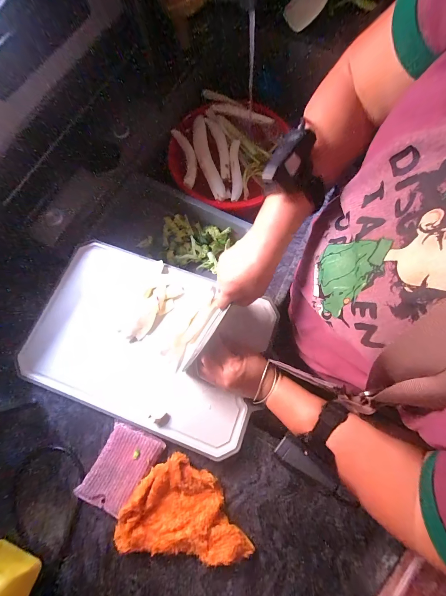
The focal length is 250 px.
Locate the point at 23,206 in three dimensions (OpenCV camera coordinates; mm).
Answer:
(-375, -172, 466)

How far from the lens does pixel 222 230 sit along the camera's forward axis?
580mm

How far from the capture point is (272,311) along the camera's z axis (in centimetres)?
42.1

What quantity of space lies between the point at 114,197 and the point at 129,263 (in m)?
0.227

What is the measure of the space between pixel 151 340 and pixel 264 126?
59.5 cm

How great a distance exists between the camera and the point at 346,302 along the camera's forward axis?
224 mm

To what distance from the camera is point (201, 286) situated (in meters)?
0.431

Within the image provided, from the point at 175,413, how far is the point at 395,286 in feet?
1.108

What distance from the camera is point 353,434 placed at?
0.924 ft

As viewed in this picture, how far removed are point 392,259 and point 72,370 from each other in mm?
446

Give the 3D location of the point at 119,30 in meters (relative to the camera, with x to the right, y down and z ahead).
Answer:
(-0.170, -0.437, 0.405)

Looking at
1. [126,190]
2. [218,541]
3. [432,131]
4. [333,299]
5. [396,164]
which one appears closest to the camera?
[432,131]

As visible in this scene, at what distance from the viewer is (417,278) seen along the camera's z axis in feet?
0.549

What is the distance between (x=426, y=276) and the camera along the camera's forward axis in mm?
163

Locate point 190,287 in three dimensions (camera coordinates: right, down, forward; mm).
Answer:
(-56, -18, 432)

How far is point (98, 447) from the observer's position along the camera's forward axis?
0.380 m

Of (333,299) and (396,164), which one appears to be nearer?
(396,164)

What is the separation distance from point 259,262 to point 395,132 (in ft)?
0.556

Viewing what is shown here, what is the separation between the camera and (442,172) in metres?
0.163

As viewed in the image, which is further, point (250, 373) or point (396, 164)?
point (250, 373)

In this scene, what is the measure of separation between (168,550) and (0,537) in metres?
0.228

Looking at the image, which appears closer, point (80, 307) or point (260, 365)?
point (260, 365)

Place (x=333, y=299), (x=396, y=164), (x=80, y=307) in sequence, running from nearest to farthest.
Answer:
(x=396, y=164)
(x=333, y=299)
(x=80, y=307)
